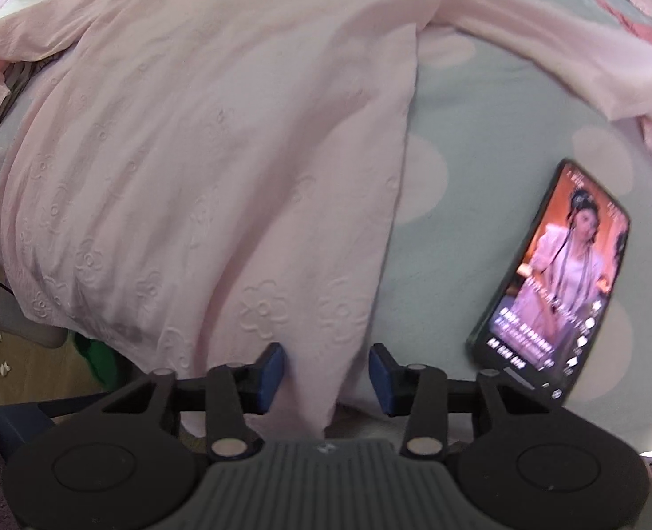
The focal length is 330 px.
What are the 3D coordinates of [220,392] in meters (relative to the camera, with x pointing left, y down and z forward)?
(0.027, 0.032, 0.077)

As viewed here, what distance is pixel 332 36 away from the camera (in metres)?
0.188

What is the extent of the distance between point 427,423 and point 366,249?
115 millimetres

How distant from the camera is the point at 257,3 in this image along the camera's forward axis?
0.228 m

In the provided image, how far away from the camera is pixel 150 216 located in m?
0.187

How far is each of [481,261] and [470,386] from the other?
0.349 ft

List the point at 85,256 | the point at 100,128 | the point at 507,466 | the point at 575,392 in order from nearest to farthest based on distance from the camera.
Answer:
the point at 507,466
the point at 575,392
the point at 85,256
the point at 100,128

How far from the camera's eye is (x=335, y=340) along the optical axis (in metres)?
0.159

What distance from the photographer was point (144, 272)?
183mm

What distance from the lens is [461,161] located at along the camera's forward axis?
0.192 meters

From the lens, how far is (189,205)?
0.182 metres

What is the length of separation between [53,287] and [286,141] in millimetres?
217

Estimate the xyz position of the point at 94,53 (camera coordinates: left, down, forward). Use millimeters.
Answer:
(251, -231, 239)

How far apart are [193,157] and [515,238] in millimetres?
201

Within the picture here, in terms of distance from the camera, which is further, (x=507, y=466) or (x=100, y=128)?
(x=100, y=128)

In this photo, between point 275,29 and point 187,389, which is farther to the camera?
point 275,29

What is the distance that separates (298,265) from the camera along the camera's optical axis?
16.8cm

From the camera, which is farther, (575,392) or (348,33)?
(348,33)

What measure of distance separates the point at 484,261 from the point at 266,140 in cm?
13.8

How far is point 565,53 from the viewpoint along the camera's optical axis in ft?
0.747

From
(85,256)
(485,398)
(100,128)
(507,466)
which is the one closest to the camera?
(507,466)

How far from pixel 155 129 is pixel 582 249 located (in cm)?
29.9

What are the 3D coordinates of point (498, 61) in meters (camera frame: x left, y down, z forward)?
(-0.149, -0.178, 0.220)
